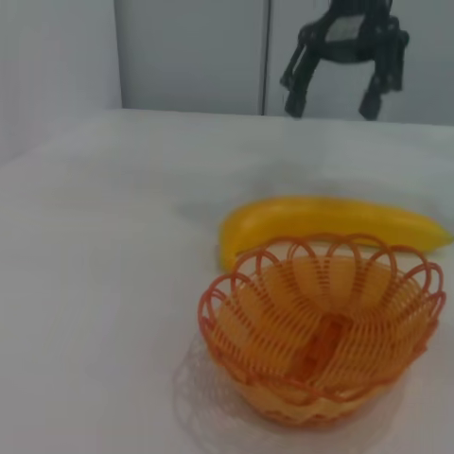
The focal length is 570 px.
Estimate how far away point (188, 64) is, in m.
0.914
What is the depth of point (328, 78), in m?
0.851
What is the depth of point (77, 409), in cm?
32.9
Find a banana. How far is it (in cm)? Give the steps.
Location: (328, 222)
Edge pixels: (217, 237), (427, 218)
Size in pixels = sqrt((427 - 217)^2 + (237 - 218)^2) = 211 px
True size ≈ 17.1 cm
Distance = focal length * true size / size in pixels = 570 * 17.1 / 211 = 46.2 cm
